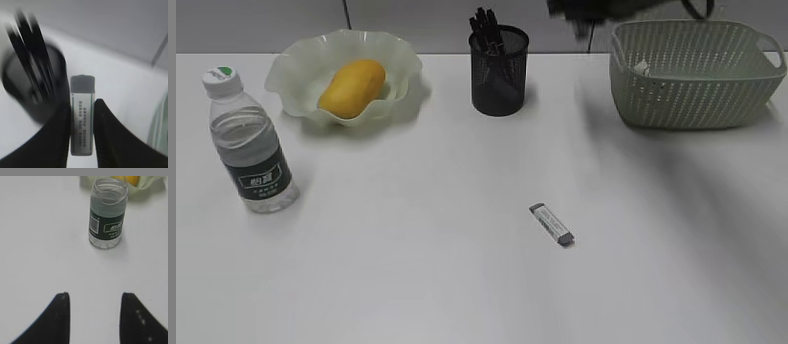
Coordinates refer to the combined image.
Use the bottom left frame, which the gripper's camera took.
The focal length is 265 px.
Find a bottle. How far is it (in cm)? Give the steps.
Position in the image: (108, 208)
Endpoints: (91, 196), (127, 200)
Size in pixels = sqrt((127 - 91)^2 + (200 - 196)^2) = 36 px
True size: about 5.6 cm
Depth = focal length * true size / size in pixels = 265 * 5.6 / 36 = 41.2 cm
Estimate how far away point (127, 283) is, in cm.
41.9
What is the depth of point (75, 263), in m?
0.44
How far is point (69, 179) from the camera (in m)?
0.61
